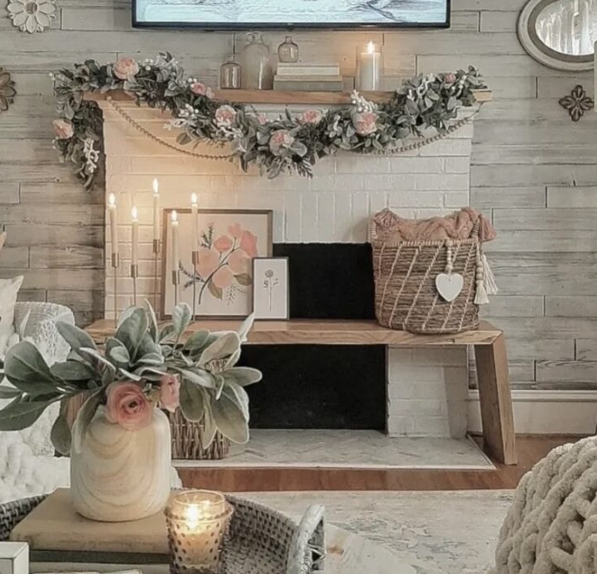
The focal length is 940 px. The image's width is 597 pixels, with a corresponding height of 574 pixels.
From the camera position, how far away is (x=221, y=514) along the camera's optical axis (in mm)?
1205

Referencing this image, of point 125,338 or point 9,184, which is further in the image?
point 9,184

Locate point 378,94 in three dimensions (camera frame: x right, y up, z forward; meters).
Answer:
(0.32, 0.77, 3.72)

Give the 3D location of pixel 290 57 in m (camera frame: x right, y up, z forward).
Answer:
(-0.03, 0.94, 3.82)

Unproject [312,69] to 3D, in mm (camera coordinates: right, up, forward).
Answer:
(57, 876, 3754)

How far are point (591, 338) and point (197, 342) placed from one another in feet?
9.78

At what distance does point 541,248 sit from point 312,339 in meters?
1.12

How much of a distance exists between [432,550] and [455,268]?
4.06ft

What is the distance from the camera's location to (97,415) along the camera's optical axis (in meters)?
1.29

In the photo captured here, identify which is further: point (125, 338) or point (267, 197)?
point (267, 197)

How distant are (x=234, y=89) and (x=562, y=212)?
147 centimetres

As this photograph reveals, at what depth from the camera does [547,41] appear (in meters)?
3.90

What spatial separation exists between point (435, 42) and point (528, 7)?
41 cm

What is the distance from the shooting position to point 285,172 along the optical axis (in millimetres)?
3828

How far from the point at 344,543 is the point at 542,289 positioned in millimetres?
2684

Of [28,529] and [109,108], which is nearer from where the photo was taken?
[28,529]

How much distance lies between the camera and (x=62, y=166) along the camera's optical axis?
156 inches

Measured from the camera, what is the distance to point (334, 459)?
3.56m

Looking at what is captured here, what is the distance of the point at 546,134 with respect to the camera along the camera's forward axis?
12.9 feet

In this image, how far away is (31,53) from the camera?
391cm

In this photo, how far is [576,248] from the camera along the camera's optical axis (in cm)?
397
